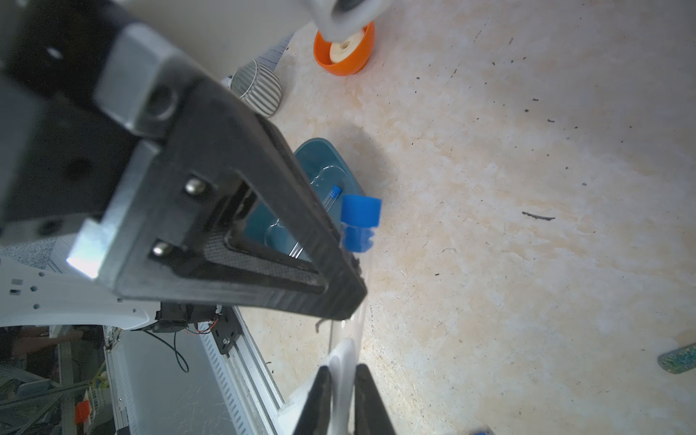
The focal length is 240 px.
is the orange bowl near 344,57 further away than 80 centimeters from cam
Nope
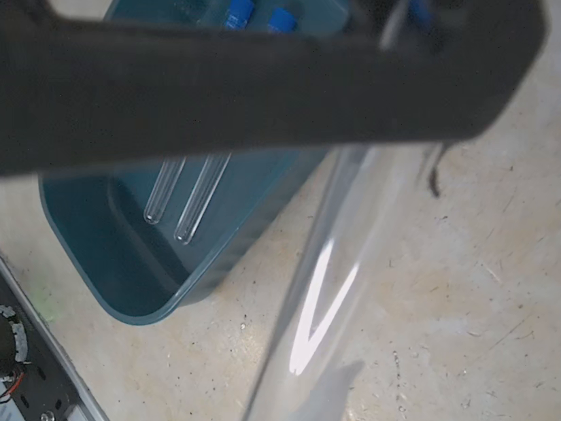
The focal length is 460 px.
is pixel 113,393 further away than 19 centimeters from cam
Yep
